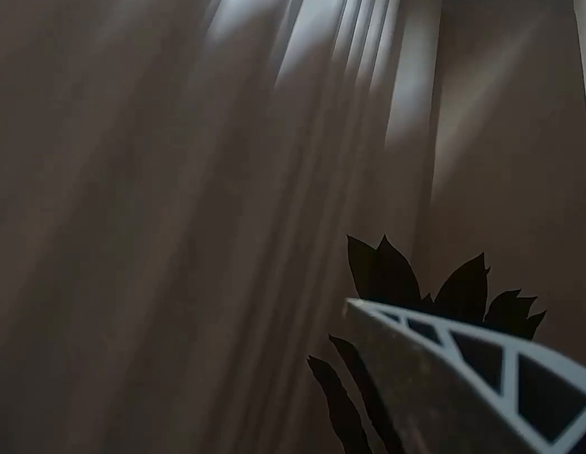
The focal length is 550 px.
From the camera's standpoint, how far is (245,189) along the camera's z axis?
1168 millimetres

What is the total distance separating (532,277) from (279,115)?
2.254 ft

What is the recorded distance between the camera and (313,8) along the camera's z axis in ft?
4.946

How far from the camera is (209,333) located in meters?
1.003

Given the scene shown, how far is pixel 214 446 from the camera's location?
3.116ft

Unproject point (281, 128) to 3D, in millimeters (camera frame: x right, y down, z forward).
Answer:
(-18, -222, 1273)

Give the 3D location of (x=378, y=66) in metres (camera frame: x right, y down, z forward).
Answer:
(0.255, -0.450, 1.585)

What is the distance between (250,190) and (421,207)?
2.154 feet

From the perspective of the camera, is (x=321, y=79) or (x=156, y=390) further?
(x=321, y=79)

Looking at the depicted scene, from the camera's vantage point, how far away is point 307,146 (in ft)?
4.231

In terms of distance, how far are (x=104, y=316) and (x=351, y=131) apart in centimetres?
81.6

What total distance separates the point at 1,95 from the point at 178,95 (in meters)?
0.387

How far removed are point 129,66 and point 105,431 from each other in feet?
2.209

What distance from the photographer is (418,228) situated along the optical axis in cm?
163.2

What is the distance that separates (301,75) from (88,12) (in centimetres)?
56.6

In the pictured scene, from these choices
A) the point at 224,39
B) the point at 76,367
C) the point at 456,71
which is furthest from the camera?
the point at 456,71

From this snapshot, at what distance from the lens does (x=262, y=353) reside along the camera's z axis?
107.0 cm

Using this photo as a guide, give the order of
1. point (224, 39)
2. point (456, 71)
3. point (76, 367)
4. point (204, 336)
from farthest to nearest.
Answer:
point (456, 71), point (224, 39), point (204, 336), point (76, 367)

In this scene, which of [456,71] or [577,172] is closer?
[577,172]

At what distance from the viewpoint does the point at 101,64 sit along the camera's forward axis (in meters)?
1.006

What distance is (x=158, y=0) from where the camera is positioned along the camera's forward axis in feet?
3.718

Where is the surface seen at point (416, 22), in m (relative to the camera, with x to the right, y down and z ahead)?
(0.426, -0.666, 1.828)

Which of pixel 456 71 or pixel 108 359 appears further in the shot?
pixel 456 71
